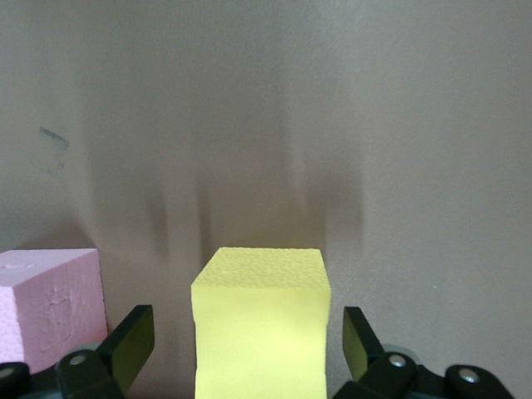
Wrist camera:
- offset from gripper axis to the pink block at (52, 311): 10.1 cm left; 0.6 cm up.
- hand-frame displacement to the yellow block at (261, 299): 0.7 cm right; 2.5 cm up; 2.8 cm back.
